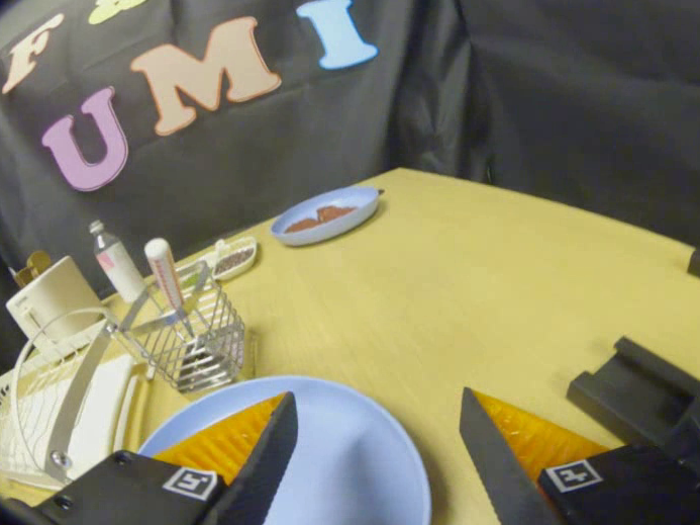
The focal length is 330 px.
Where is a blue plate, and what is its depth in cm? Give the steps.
Location: (358, 196)
Endpoints: (274, 234), (377, 197)
Size in the image = sqrt((377 - 274)^2 + (234 - 197)^2) = 109 px
True size ≈ 20.2 cm
Depth = focal length * true size / size in the image = 330 * 20.2 / 109 = 61.2 cm
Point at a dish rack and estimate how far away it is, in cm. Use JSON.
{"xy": [200, 358], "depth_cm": 25.9}
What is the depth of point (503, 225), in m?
0.411
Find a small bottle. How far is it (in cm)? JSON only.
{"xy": [111, 252], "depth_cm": 48.0}
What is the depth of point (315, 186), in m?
0.873
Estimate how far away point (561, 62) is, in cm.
57.4
